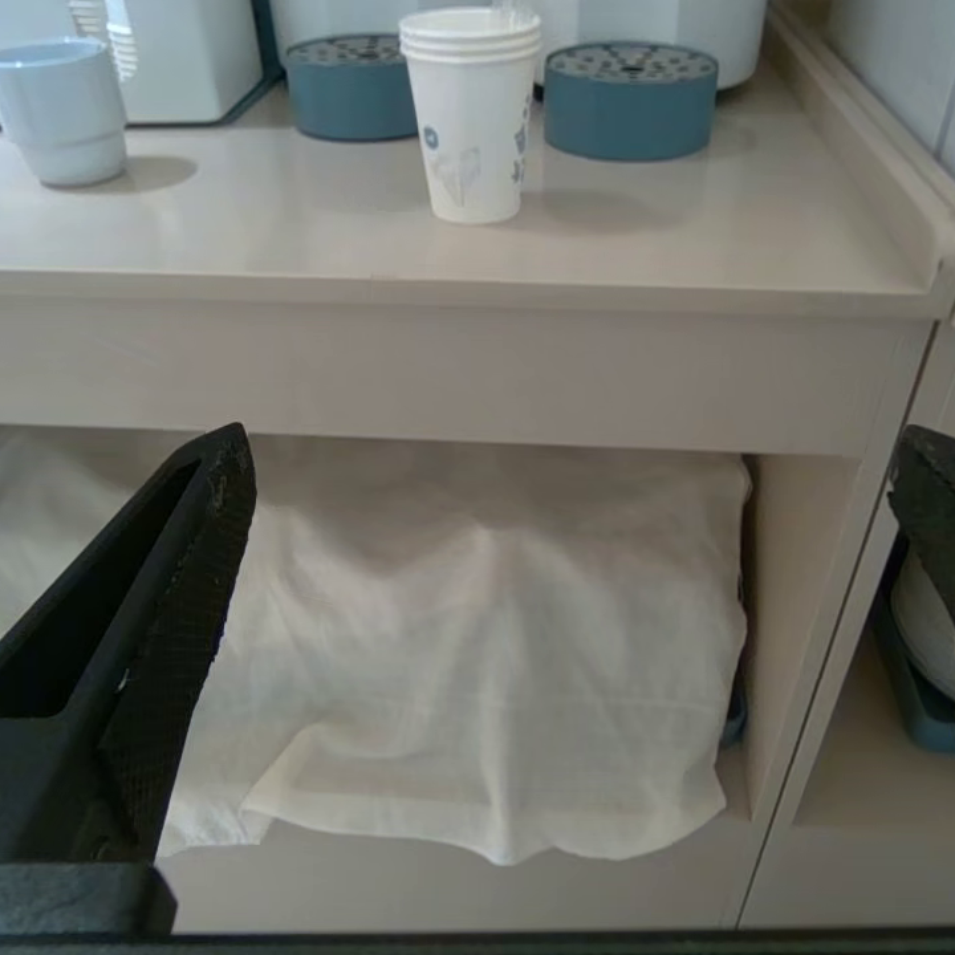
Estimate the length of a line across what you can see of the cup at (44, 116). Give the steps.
Real size ≈ 7.2 cm
Edge pixels: (2, 127), (121, 98)
Size in the image = √((121 − 2)² + (127 − 98)²) = 122 px
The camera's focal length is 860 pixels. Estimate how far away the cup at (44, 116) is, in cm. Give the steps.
Depth = focal length × real size ÷ size in the image = 860 × 7.2 ÷ 122 = 50.8 cm
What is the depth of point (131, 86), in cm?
63.5
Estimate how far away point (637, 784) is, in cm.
73.4
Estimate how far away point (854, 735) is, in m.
0.79
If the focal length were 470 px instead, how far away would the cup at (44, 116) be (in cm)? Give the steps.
Depth = focal length × real size ÷ size in the image = 470 × 7.2 ÷ 122 = 27.7 cm
